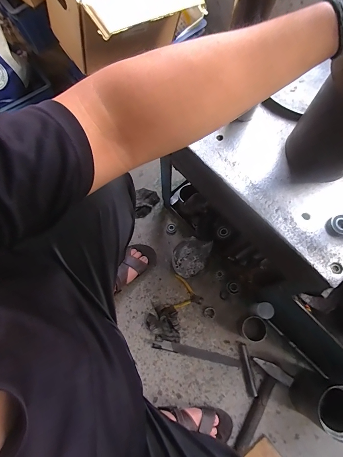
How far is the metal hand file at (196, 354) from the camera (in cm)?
84.7
